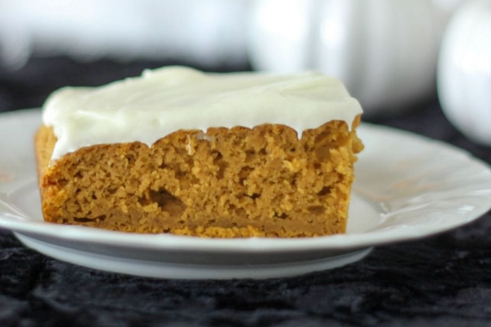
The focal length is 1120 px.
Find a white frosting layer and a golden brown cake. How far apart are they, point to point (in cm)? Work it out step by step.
White frosting layer: pixel (192, 106), depth ≈ 29.0 cm
Golden brown cake: pixel (204, 181), depth ≈ 29.3 cm
Difference across the image ≈ 2.0 cm
Depth difference = 29.3 - 29.0 = 0.3 cm
Straight-line distance = √(difference across the image² + depth difference²) = √(2.0² + 0.3²) = 2.0 cm
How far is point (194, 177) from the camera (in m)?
0.293
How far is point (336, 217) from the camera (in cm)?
29.6
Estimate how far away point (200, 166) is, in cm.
29.1
